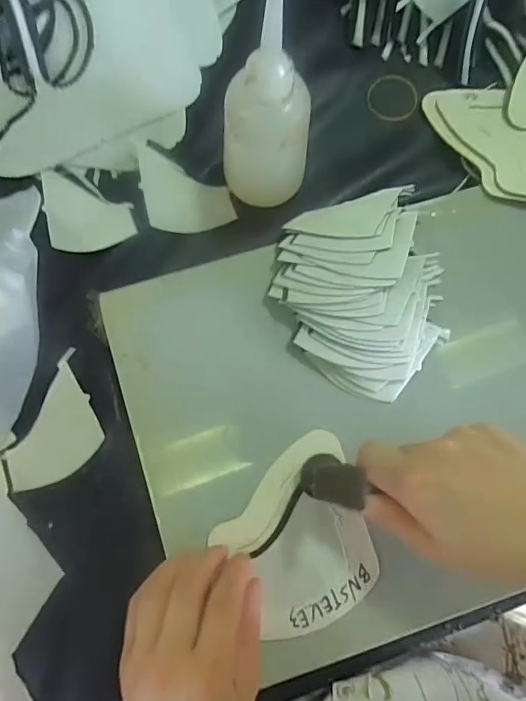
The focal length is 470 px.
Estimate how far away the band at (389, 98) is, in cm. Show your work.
Opposite edges: (366, 98), (419, 98)
Real size: about 4.6 cm
Size in the image = 419 - 366 = 53 px
Distance = focal length * real size / size in the image = 470 * 4.6 / 53 = 40.8 cm
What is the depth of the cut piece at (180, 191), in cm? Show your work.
Opposite edges: (138, 164), (237, 218)
Real size: about 9.1 cm
Size in the image = sqrt((237 - 138)^2 + (218 - 164)^2) = 113 px
Distance = focal length * real size / size in the image = 470 * 9.1 / 113 = 37.8 cm
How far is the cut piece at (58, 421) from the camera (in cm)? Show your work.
Opposite edges: (72, 349), (11, 493)
Real size: about 11.5 cm
Size in the image = sqrt((72 - 11)^2 + (493 - 349)^2) = 156 px
Distance = focal length * real size / size in the image = 470 * 11.5 / 156 = 34.6 cm
